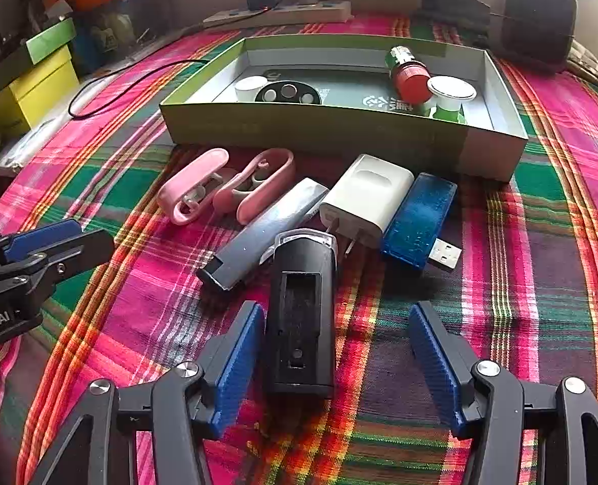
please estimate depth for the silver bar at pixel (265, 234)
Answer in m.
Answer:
Somewhere near 0.146 metres.
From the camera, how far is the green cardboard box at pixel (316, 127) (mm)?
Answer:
172 millimetres from the camera.
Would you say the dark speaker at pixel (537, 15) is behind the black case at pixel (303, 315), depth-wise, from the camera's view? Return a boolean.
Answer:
true
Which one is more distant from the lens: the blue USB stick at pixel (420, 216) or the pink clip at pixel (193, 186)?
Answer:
Farther: the pink clip
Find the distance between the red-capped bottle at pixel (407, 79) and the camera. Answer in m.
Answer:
Maybe 0.196 metres.
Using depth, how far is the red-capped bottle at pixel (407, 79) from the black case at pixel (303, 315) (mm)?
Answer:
approx 185 millimetres
